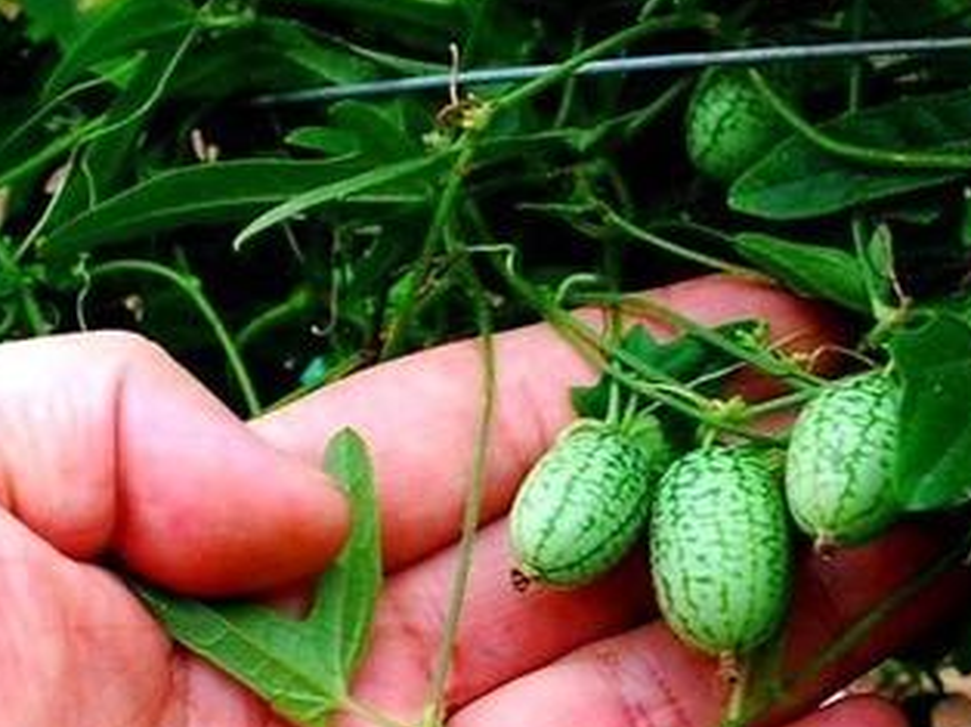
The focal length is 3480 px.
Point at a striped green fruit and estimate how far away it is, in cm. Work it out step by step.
Location: (722, 549)
Opposite edges: (715, 447), (728, 654)
Apparent span = sqrt((728 - 715)^2 + (654 - 447)^2) = 207 px
True span: about 2.9 cm
Depth = focal length * true span / apparent span = 3480 * 2.9 / 207 = 48.8 cm
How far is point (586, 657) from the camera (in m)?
0.53
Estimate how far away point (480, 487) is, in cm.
52.8
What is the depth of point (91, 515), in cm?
50.3
